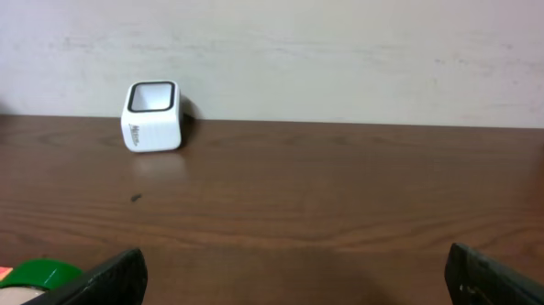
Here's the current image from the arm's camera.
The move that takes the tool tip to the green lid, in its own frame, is 17.6 cm to the left, 8.7 cm down and 8.5 cm forward.
